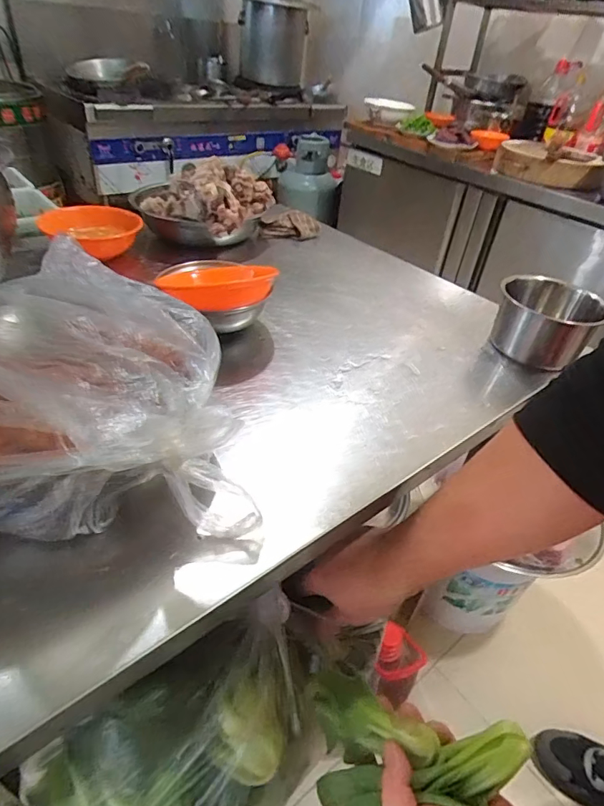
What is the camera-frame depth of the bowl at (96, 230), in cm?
75.4
